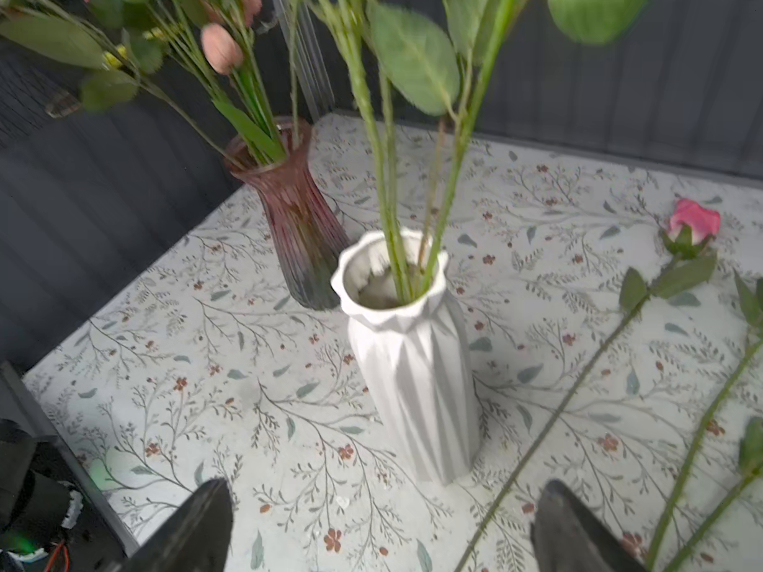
How close are the fingertips to the dark vase located at 300,226, distance-wise?
Answer: The fingertips are 15.8 inches from the dark vase located at 300,226.
